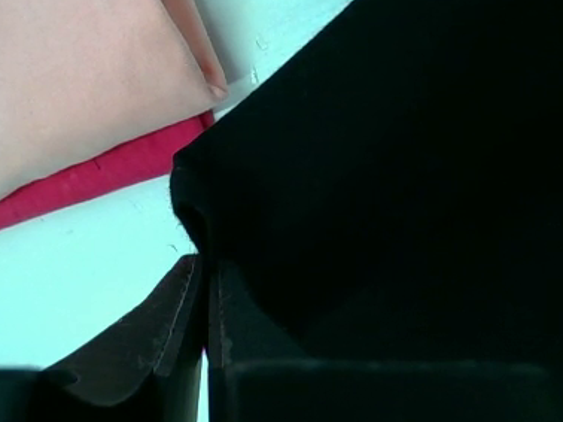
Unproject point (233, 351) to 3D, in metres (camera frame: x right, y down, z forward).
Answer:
(-0.007, 0.020, 0.085)

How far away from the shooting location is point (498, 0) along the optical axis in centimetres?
19.1

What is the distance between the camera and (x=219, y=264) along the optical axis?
0.135 metres

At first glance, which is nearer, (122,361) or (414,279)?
(122,361)

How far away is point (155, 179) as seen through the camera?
265mm

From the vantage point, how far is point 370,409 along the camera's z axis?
0.110 feet

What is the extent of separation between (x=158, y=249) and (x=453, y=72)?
152 mm

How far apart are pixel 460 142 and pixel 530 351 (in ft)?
0.278

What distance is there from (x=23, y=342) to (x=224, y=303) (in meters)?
0.267

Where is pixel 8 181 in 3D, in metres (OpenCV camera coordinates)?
(-0.120, -0.013, 0.246)

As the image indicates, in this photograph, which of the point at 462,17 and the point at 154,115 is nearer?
the point at 462,17

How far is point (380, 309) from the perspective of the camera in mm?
233

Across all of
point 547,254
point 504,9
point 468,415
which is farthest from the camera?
point 547,254

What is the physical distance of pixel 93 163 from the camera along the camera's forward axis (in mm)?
253

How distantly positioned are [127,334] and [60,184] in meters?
0.192

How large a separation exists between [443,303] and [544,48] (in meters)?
0.098

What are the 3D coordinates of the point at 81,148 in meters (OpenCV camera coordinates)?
(-0.082, -0.025, 0.231)

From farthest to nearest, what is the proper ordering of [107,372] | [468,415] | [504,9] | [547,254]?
1. [547,254]
2. [504,9]
3. [107,372]
4. [468,415]

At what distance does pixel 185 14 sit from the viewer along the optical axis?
22.0 cm

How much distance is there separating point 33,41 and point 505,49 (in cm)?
16.7

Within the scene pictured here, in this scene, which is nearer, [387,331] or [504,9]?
[504,9]

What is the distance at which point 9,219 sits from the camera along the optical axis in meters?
0.288

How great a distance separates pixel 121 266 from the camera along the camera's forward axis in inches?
11.21
